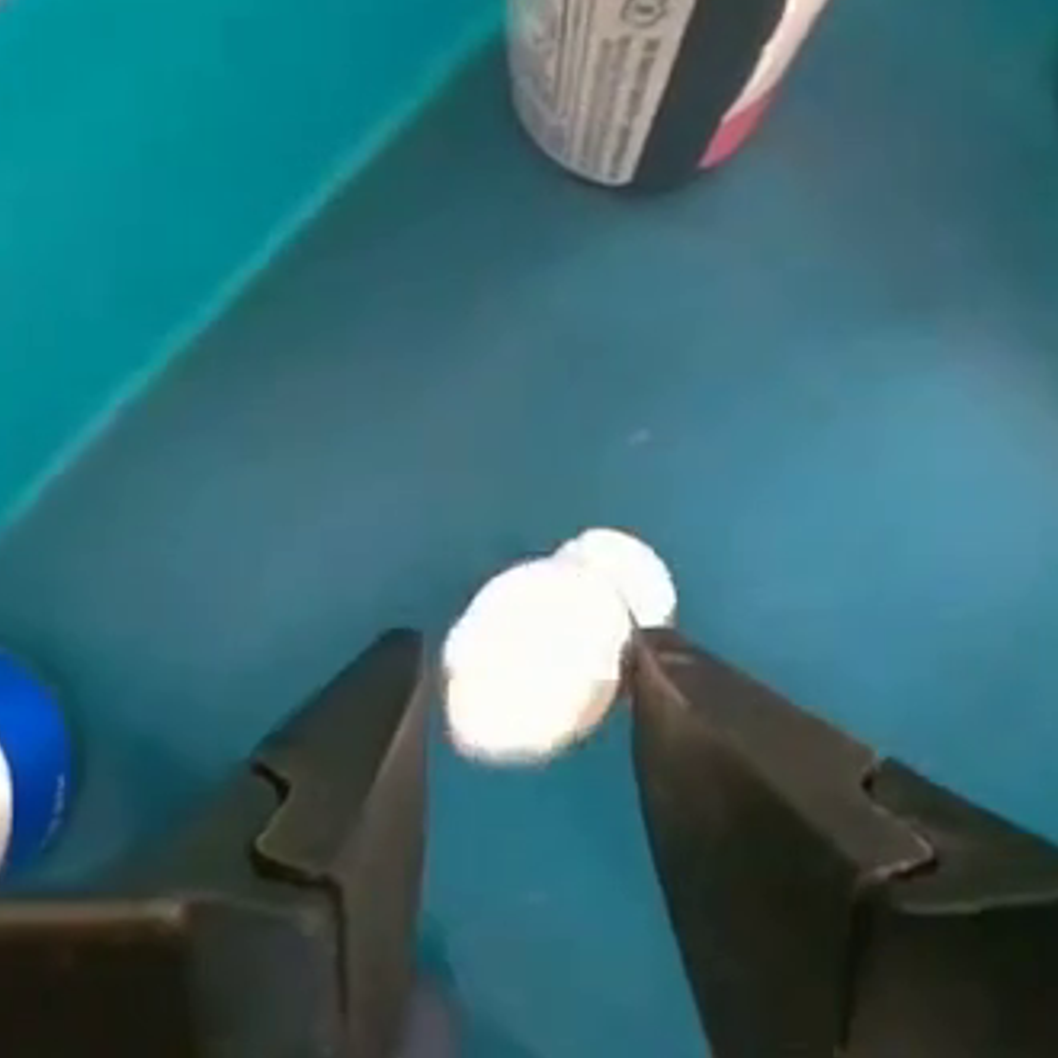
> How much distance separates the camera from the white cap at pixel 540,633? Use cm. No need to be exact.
11 cm
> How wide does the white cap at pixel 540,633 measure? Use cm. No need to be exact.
2 cm
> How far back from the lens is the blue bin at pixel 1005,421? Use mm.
138 mm
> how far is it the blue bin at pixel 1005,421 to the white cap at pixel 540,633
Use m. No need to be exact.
0.07 m
